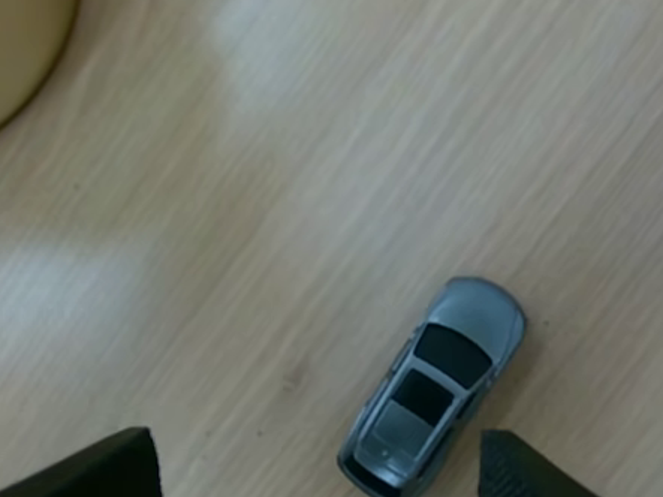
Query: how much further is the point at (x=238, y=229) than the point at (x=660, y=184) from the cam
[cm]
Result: 4.1 cm
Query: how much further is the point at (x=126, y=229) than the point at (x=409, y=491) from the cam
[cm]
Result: 7.2 cm
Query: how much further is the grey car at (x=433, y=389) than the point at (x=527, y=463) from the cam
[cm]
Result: 5.4 cm
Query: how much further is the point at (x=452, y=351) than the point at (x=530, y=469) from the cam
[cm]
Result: 6.0 cm
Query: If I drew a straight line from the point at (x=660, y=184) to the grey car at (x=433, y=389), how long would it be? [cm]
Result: 9.0 cm
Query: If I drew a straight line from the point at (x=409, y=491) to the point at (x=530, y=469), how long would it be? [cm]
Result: 6.3 cm
